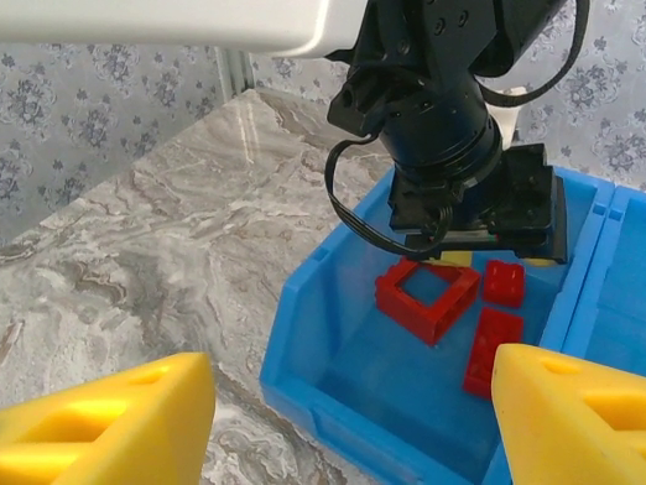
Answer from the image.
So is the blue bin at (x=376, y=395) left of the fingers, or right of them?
Right.
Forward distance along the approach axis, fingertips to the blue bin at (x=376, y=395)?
18.0 cm.
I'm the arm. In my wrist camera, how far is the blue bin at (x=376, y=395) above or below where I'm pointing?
Down 21.0 cm.
